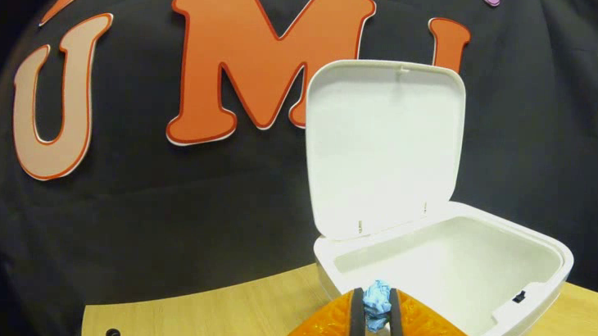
depth of the point at x=533, y=132: 20 inches
the open white plastic bin at x=490, y=273 z-depth: 9 inches
range delta the point at x=562, y=249 minus the crumpled blue paper at x=377, y=304: 1 inch
distance between the crumpled blue paper at x=377, y=304 and the point at x=230, y=23: 17 inches
the point at x=230, y=23/the point at x=287, y=150 closer to camera: the point at x=230, y=23
